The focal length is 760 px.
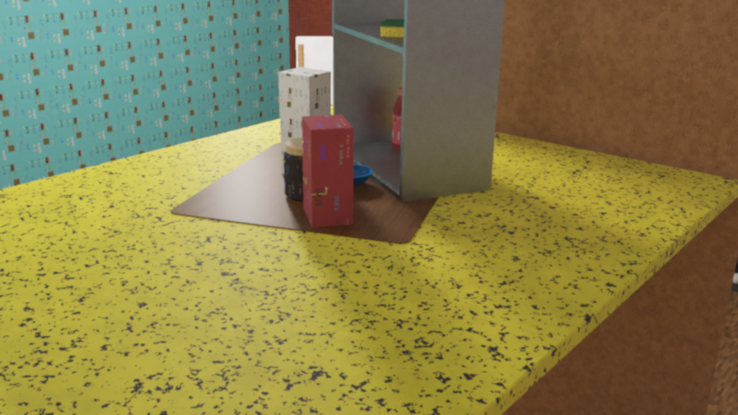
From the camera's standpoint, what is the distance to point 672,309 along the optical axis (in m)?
1.666

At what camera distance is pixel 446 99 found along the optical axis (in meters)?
1.313

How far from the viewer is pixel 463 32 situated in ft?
4.209

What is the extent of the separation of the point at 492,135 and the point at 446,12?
9.56 inches

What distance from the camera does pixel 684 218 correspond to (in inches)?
50.96

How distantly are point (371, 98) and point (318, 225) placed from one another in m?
0.496

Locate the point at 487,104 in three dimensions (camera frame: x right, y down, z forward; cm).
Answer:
(21.0, -18.3, 134.8)

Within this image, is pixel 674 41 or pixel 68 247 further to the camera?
pixel 674 41

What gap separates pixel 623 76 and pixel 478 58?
0.448 metres

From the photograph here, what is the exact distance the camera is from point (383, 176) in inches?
57.11

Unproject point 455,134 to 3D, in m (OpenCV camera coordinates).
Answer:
(0.152, -0.129, 1.343)

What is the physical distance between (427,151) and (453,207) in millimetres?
107

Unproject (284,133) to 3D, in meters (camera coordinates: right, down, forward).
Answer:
(-0.161, -0.141, 1.453)

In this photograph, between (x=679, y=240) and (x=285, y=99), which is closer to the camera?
(x=679, y=240)

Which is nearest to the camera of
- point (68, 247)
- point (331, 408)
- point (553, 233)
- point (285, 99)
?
point (331, 408)

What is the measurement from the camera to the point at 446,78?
4.265 feet

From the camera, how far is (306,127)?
1.208m

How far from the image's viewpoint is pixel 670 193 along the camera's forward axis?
4.649 feet

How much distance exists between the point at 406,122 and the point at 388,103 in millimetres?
371

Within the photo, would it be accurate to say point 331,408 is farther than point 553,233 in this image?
No

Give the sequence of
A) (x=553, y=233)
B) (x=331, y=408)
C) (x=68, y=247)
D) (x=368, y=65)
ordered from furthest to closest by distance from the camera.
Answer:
(x=368, y=65)
(x=553, y=233)
(x=68, y=247)
(x=331, y=408)

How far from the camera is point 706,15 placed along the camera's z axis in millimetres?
1463

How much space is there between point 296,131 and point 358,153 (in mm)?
198
